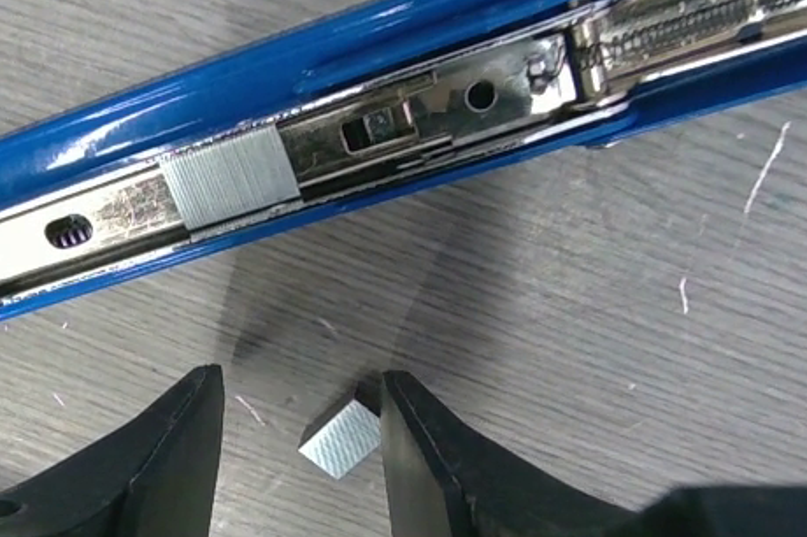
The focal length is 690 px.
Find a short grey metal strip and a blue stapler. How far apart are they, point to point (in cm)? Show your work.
Short grey metal strip: pixel (223, 179), depth ≈ 10.9 cm
Blue stapler: pixel (542, 48), depth ≈ 9.5 cm
Offset across the image ≈ 4.8 cm
Depth offset = 10.9 − 9.5 = 1.4 cm
Total distance = √(offset across the image² + depth offset²) = √(4.8² + 1.4²) = 5.0 cm
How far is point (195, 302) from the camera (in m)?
0.15
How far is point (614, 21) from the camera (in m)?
0.09
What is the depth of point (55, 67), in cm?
13.4
